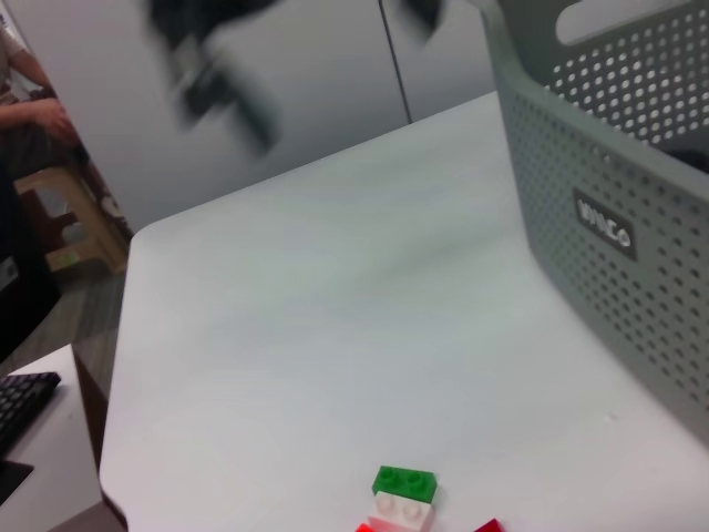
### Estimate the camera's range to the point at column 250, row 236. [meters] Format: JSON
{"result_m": 0.663}

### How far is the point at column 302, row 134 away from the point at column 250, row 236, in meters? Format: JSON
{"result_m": 0.215}

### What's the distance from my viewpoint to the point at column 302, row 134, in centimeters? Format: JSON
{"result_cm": 82.7}

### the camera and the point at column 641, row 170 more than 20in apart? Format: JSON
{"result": false}

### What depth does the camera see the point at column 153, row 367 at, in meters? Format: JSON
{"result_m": 0.528}

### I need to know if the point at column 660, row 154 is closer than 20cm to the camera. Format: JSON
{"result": false}

